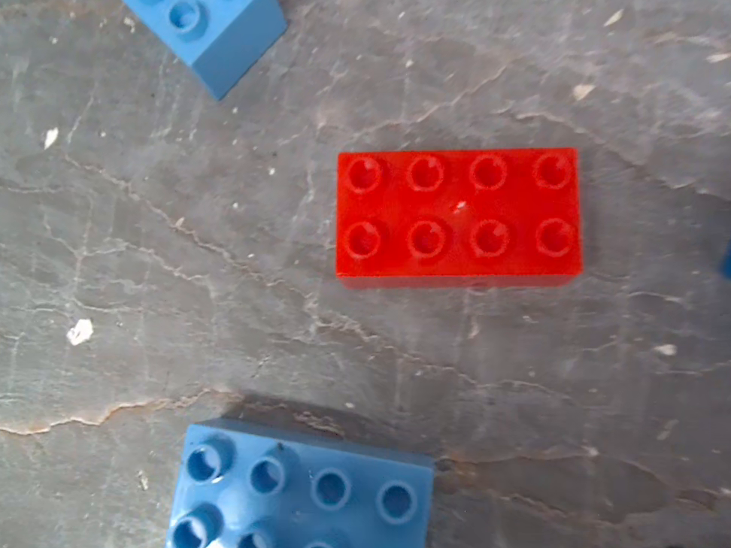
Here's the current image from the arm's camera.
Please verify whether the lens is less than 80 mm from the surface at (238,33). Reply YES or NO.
NO

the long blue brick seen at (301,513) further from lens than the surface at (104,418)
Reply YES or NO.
NO

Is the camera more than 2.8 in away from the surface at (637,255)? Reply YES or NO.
YES

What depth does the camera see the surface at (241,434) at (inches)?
About 5.2 in

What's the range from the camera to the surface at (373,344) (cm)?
About 14.9 cm

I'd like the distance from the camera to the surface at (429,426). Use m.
About 0.143 m

